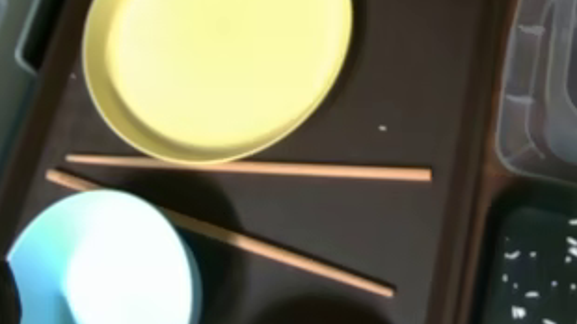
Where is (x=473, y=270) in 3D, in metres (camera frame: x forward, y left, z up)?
(0.342, -0.103, -0.060)

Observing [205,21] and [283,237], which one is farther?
[205,21]

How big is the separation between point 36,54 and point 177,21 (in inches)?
4.09

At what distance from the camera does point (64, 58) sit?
434 mm

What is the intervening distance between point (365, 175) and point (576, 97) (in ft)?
0.43

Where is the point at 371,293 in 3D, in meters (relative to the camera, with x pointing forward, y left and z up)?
(0.355, -0.048, -0.074)

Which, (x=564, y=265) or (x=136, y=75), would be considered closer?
(x=564, y=265)

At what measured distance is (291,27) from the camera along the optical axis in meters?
0.40

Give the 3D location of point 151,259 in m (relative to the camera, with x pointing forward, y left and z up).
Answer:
(0.379, 0.083, -0.058)

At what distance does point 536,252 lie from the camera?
13.28 inches

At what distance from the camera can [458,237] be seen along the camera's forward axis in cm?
34.8

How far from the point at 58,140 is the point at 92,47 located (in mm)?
69

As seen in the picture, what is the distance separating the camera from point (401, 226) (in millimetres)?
358

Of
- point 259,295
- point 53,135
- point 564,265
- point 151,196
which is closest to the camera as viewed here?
point 564,265

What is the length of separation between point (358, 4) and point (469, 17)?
2.87 inches

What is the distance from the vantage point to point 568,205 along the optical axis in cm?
33.2

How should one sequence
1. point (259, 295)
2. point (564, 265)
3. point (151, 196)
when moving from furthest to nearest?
point (151, 196), point (259, 295), point (564, 265)

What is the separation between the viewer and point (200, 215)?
0.39 metres

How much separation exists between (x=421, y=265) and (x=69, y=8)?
30.5 cm

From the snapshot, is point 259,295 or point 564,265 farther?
point 259,295

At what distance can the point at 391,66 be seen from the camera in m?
0.38

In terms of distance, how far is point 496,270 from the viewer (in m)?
0.34

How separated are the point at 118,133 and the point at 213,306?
0.12 metres
